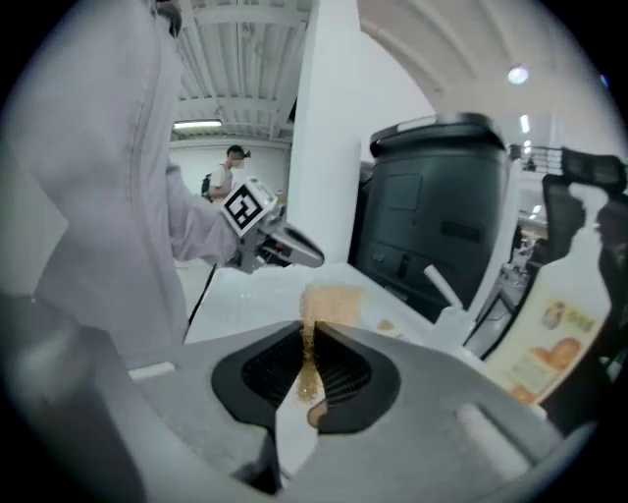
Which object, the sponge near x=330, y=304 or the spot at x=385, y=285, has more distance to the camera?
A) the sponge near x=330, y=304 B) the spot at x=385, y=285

B) the spot at x=385, y=285

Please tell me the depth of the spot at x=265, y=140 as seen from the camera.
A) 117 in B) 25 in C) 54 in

A) 117 in

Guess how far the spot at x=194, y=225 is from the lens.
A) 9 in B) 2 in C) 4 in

A) 9 in

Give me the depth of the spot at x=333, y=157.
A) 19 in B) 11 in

A) 19 in

